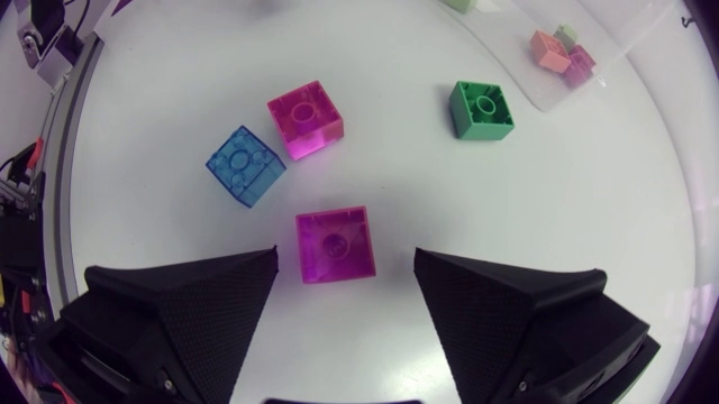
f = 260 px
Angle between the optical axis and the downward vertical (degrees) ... 14
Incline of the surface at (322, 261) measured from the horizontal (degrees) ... 2
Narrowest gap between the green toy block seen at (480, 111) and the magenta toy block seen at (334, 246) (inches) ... 2.8
